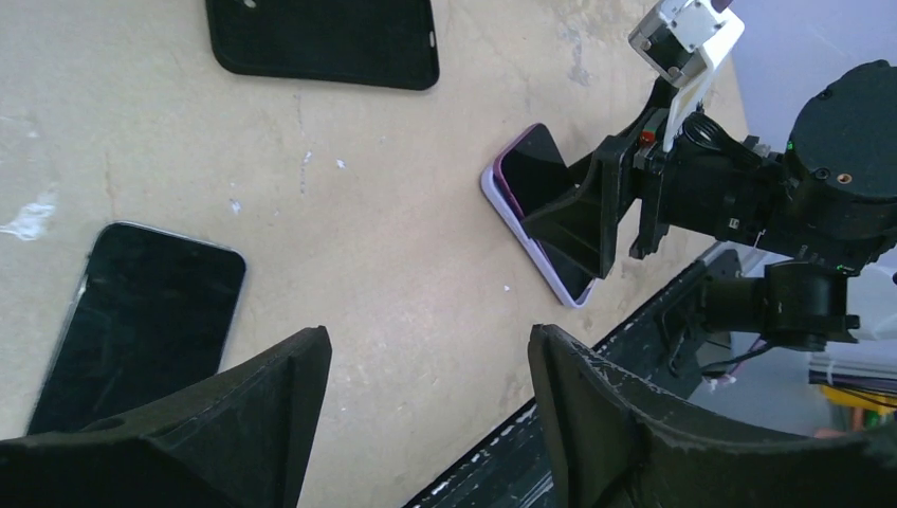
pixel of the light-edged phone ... (138, 318)
